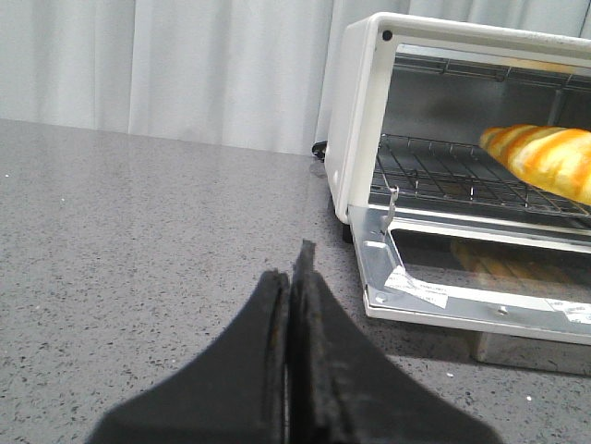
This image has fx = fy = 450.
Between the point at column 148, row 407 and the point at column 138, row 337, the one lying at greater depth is the point at column 138, row 337.
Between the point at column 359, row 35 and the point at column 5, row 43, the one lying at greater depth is the point at column 5, row 43.
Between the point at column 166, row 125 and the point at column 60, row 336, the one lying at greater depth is the point at column 166, row 125.
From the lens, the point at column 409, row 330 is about 30.5 cm away.
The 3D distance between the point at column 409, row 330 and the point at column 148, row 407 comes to 27.0 cm.
